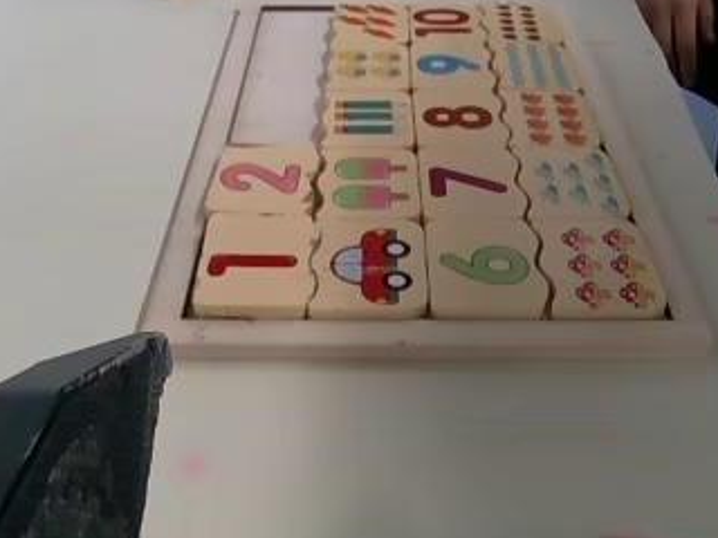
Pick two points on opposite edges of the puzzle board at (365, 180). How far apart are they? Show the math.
Actual size ≈ 13.5 cm
Edges: (185, 180), (645, 180)
Size in the image = 645 − 185 = 460 px
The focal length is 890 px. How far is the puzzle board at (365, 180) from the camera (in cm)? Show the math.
Distance = focal length × actual size / size in the image = 890 × 13.5 / 460 = 26.1 cm
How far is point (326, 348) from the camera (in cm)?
20.4
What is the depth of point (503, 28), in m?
0.337
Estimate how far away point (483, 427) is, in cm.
18.7
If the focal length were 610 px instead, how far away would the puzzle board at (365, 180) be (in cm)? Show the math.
Distance = focal length × actual size / size in the image = 610 × 13.5 / 460 = 17.9 cm
